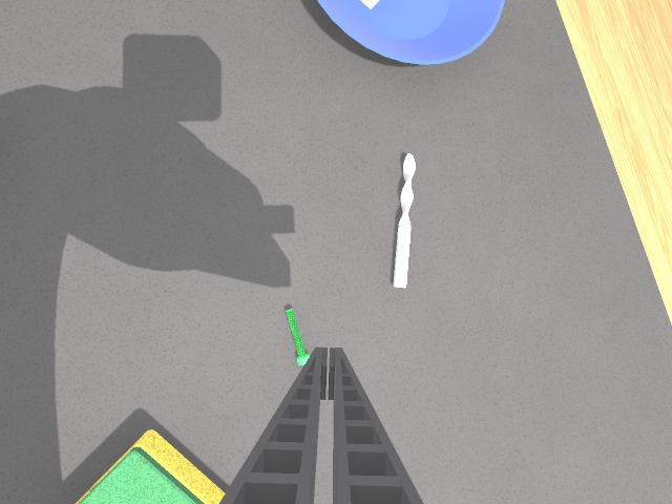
1. Depth ordering question: the bolt seen at column 297, row 338 in front of point column 633, row 151 relative to the camera? Write 1 for yes and 0 for no.
1
2. Depth ordering question: point column 310, row 197 in front of point column 652, row 135 relative to the camera? Write 1 for yes and 0 for no.
1
3. Depth ordering question: point column 217, row 183 in front of point column 618, row 37 relative to the camera? Write 1 for yes and 0 for no.
1
